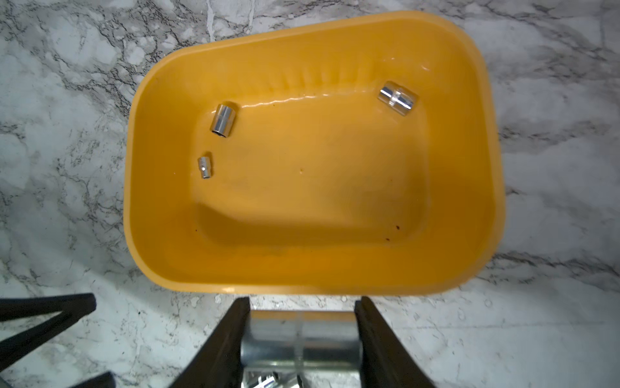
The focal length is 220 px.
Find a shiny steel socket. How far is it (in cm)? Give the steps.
Pixel: (395, 94)
Edge pixels: (383, 87), (412, 107)
Size in the image = sqrt((412 - 383)^2 + (107 - 87)^2) = 35 px
Physical size ≈ 3.0 cm
Distance = focal length * physical size / size in the image = 220 * 3.0 / 35 = 18.9 cm
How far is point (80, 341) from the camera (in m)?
0.224
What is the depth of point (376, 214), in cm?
19.0
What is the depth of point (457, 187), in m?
0.151
